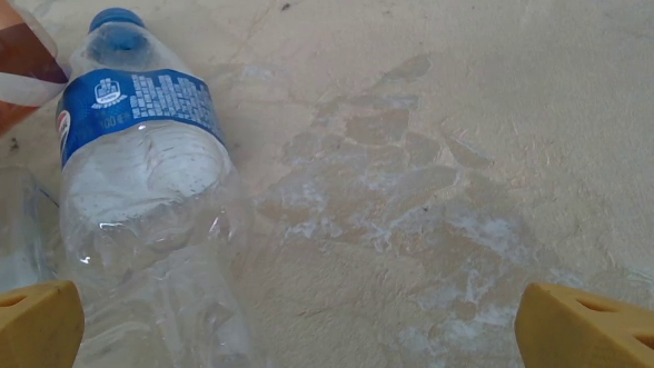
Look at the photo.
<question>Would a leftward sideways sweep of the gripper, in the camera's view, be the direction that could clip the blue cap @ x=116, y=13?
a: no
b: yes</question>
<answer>b</answer>
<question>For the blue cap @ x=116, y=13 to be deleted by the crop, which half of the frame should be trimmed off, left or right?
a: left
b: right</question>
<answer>a</answer>
